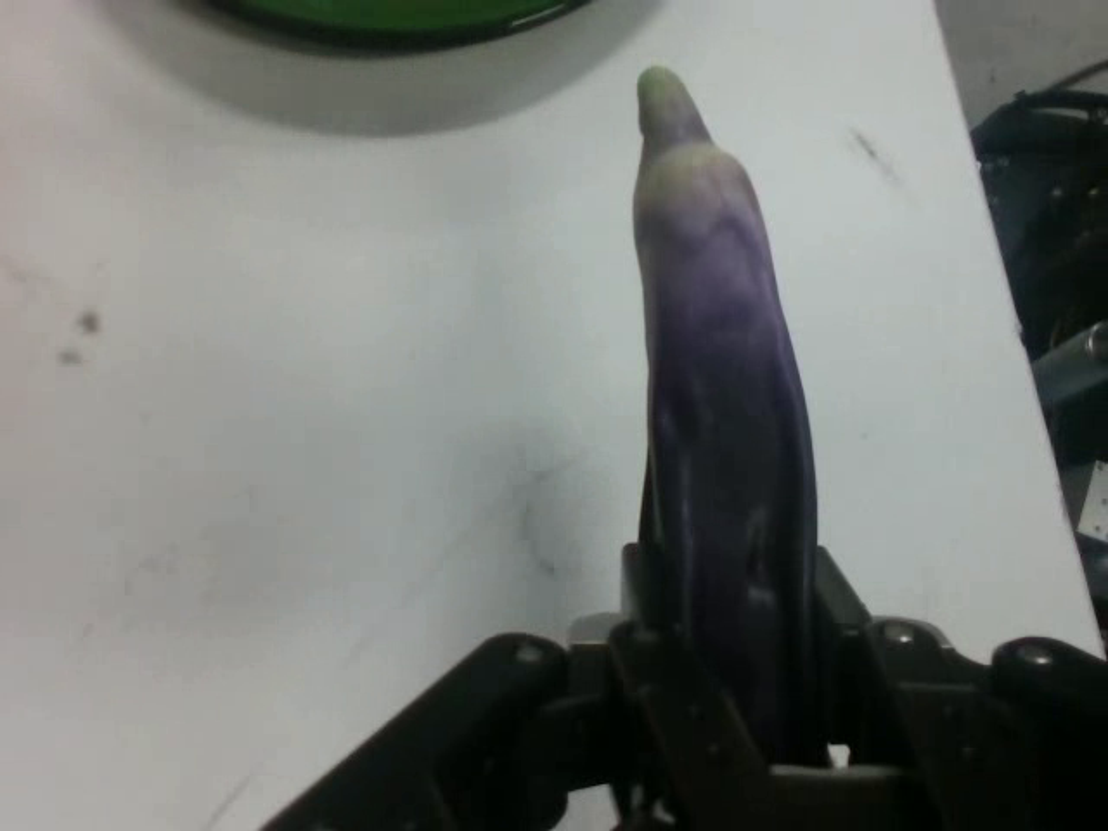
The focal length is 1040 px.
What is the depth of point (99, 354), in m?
0.310
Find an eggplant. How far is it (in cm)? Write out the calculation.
Location: (729, 506)
Edge pixels: (649, 418), (806, 412)
Apparent span = √((806 - 649)² + (418 - 412)²) = 157 px
Real span ≈ 2.3 cm
Distance = focal length · real span / apparent span = 1040 · 2.3 / 157 = 15.2 cm
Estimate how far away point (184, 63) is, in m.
0.331
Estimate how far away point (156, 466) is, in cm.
30.4
